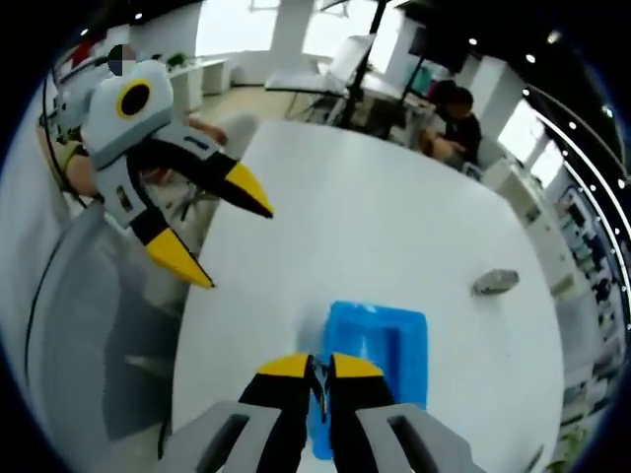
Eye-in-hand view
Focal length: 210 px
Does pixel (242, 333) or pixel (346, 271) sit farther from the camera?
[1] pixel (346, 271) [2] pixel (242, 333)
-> [1]
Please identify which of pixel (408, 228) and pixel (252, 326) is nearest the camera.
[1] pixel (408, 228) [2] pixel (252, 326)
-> [2]
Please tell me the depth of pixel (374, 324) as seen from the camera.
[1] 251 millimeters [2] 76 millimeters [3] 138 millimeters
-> [1]
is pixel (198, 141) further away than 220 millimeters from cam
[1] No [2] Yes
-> [1]
